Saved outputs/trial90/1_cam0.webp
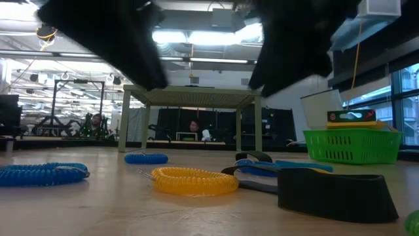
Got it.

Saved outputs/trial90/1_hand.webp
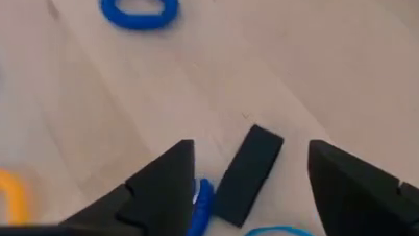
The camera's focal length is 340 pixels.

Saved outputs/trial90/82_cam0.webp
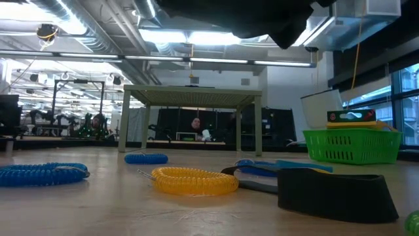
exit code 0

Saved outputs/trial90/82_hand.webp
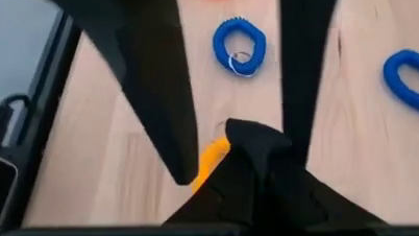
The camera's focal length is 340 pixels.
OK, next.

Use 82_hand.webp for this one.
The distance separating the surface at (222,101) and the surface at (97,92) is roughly 10.5 cm.
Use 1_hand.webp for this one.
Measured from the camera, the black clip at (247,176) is 18.7 cm away.
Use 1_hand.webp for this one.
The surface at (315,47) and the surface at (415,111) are 7.4 cm apart.
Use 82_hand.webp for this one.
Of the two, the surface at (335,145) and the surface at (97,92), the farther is the surface at (97,92).
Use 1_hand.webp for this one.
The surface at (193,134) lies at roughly 21.4 cm from the camera.
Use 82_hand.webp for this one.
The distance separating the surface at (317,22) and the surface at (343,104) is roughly 19.3 cm.
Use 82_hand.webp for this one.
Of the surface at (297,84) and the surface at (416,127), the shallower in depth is the surface at (297,84).
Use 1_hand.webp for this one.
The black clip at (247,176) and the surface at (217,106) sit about 5.2 cm from each other.
